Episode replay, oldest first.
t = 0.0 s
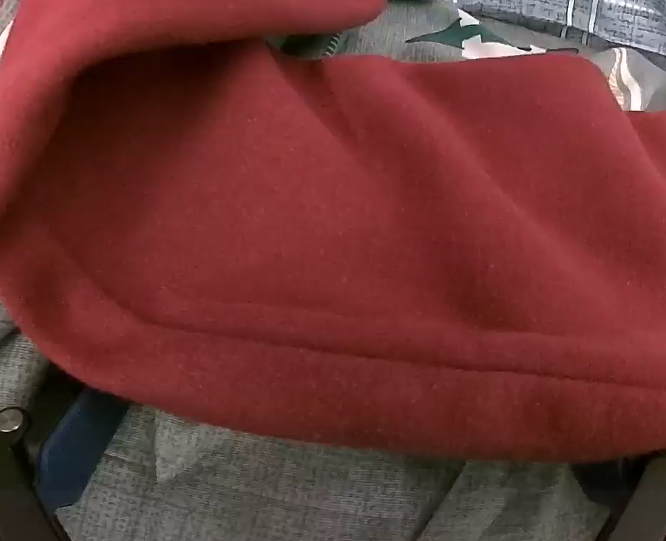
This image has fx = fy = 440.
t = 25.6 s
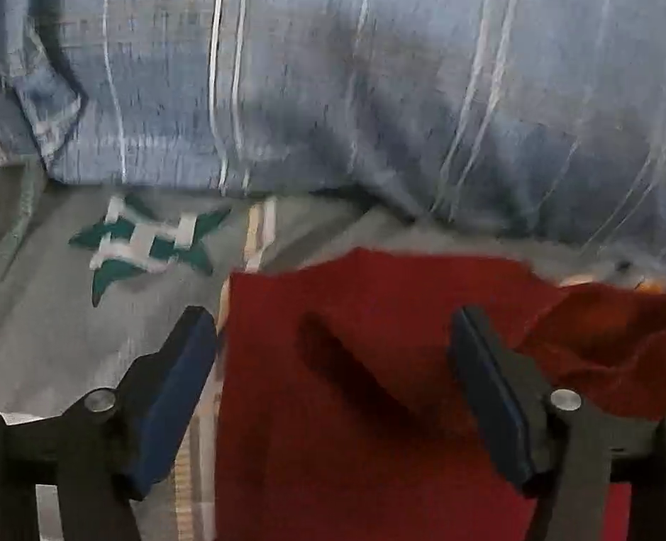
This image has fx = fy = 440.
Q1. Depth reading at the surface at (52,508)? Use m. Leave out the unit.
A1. 0.128

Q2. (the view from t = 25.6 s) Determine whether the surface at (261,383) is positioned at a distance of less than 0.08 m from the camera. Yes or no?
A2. no

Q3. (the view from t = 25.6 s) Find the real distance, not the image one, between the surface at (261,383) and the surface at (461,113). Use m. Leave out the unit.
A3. 0.182

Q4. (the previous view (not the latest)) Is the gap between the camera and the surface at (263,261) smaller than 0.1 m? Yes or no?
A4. yes

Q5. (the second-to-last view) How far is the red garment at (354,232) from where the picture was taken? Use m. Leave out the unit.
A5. 0.090

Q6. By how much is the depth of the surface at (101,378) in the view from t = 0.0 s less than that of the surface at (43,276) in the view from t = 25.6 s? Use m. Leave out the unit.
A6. 0.134

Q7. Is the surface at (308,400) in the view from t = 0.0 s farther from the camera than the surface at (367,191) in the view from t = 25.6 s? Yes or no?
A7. no

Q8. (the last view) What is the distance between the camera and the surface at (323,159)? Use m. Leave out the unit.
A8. 0.249

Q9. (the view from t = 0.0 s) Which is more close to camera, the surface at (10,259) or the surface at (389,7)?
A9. surface at (10,259)

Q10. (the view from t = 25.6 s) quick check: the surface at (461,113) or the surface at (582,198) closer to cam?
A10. surface at (461,113)

